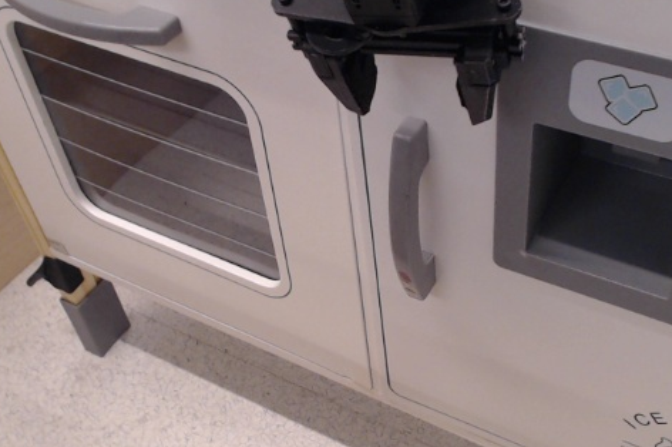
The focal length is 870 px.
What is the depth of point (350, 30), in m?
0.367
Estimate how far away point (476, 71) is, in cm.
34.9
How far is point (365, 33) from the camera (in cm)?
36.5
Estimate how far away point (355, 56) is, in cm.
38.8
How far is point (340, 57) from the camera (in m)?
0.368
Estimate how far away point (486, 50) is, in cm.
34.4
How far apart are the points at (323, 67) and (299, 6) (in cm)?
2.9
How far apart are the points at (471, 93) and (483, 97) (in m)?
0.005
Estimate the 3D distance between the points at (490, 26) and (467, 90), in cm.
3.6
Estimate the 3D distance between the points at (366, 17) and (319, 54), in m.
0.034
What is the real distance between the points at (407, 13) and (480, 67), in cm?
3.7
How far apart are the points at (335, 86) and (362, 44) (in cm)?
2.6
